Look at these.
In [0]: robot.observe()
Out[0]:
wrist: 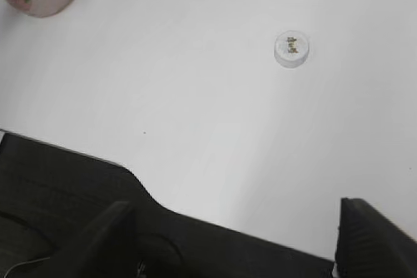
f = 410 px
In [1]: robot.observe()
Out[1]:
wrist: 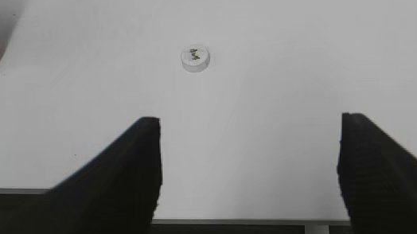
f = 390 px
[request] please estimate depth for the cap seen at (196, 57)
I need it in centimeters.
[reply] 41.0
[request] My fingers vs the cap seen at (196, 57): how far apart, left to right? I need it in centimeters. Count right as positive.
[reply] -5.4
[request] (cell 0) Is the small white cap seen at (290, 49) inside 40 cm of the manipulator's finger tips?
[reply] yes
